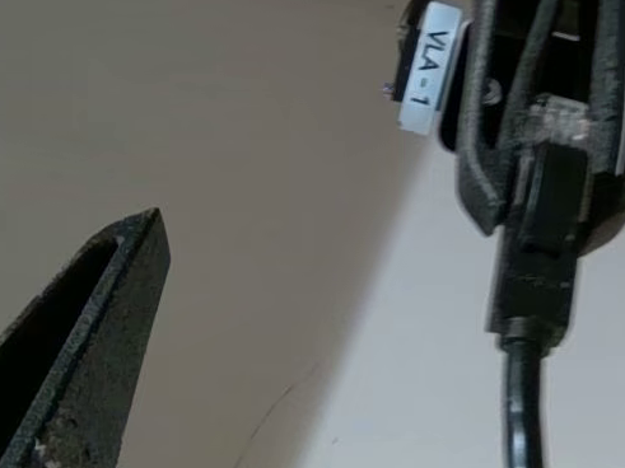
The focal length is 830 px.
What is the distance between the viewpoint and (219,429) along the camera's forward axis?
14.52 inches

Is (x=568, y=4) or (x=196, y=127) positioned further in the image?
(x=196, y=127)

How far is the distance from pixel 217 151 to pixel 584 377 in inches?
8.84

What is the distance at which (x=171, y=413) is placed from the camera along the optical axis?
36.7cm

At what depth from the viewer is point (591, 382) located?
0.43 metres

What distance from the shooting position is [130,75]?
42.1cm

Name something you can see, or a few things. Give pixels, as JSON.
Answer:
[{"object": "black ethernet cable", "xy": [530, 466]}]

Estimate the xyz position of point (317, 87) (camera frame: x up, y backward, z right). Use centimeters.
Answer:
(7.7, -44.3, 0.4)

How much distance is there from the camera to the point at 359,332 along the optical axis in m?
0.40

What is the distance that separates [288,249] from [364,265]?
3.8 centimetres

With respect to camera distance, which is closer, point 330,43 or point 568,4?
point 568,4

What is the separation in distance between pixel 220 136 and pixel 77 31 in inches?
3.37

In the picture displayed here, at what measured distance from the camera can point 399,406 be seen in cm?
38.9

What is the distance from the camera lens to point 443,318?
41.0 cm

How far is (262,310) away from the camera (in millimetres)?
392

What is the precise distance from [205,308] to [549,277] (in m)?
0.29

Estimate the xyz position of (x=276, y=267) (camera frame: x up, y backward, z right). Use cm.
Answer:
(-1.7, -40.1, -1.6)
